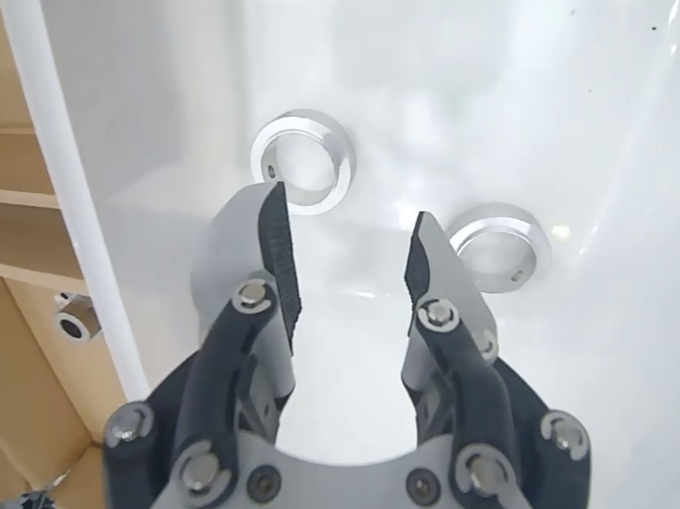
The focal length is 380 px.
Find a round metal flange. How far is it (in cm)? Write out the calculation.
Pixel: (312, 196)
Edges: (266, 124), (345, 194)
Apparent span = sqrt((345 - 266)^2 + (194 - 124)^2) = 106 px
Actual span ≈ 4.8 cm
Depth = focal length * actual span / apparent span = 380 * 4.8 / 106 = 17.2 cm
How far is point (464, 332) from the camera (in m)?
0.09
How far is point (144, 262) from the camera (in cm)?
13.8
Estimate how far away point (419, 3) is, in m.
0.15
